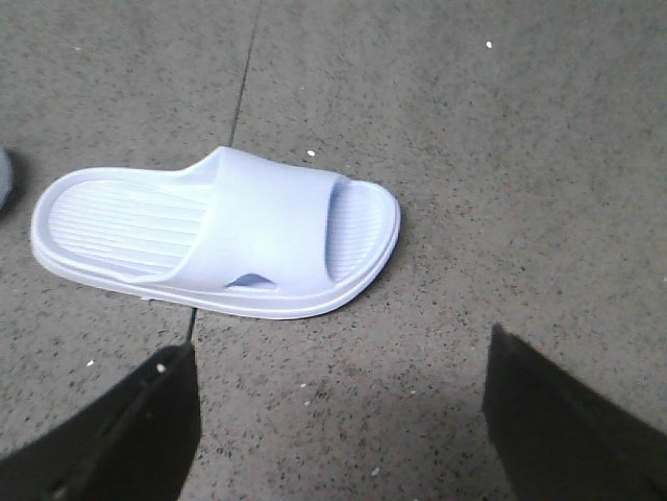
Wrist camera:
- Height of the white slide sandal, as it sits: 5.9 centimeters
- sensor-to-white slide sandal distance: 30.8 centimeters
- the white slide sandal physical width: 10.4 centimeters
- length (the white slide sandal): 23.2 centimeters
